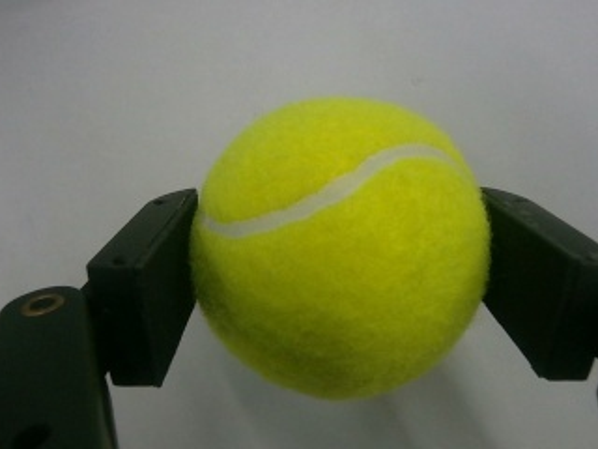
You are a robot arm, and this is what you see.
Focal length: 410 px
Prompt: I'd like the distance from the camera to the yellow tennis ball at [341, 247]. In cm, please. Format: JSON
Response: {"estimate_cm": 7.0}

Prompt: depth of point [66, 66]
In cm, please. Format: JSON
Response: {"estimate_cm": 18.0}

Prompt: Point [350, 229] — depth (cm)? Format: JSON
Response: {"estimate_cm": 7.0}

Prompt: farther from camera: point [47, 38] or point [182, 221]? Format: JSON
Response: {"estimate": "point [47, 38]"}

